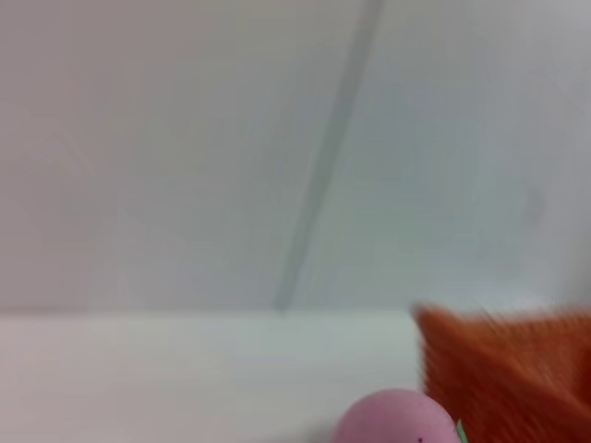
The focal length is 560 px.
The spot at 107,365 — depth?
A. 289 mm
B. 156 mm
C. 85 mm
A.
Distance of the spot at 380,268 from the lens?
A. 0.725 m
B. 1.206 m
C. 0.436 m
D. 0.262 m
C.
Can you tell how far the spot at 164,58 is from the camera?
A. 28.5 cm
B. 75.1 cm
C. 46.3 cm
A.
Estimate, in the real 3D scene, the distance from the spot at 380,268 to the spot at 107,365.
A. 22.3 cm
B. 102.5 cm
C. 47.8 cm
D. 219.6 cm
A.
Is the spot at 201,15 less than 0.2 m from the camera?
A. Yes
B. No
B.
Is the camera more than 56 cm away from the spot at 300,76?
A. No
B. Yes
A.
